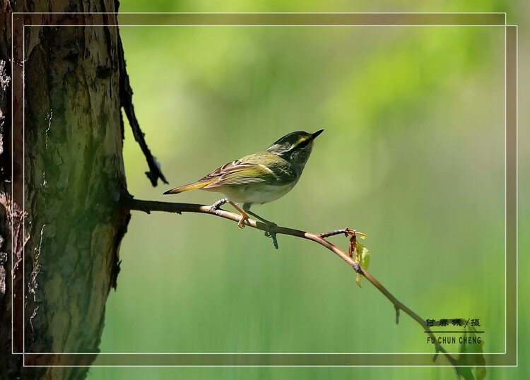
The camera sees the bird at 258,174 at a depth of 50.4 cm.
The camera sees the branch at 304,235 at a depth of 42.9 cm.
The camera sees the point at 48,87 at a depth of 45.4 cm.
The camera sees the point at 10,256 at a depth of 44.7 cm.
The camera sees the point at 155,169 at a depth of 50.2 cm.
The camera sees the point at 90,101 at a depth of 47.3 cm.
